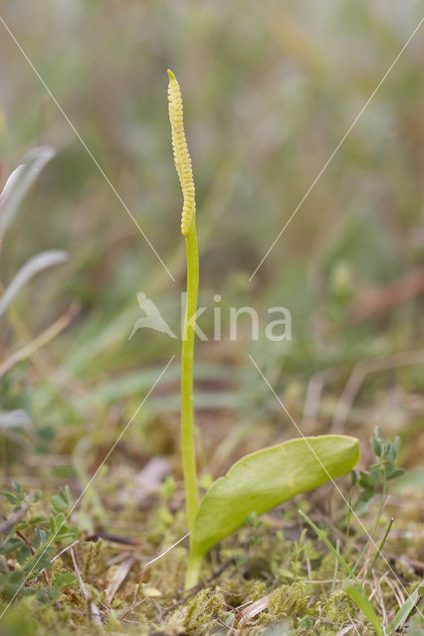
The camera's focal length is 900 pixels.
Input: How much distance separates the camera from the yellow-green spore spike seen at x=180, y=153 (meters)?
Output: Somewhere near 0.172 m.
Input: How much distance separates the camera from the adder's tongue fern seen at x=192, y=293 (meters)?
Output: Somewhere near 0.180 m.
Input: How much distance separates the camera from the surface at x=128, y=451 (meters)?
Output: Somewhere near 0.263 m.
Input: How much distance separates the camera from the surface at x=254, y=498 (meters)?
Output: Somewhere near 0.184 m.
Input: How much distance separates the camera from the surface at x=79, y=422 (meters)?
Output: Somewhere near 0.268 m.
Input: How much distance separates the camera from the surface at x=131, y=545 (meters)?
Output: Somewhere near 0.213 m.
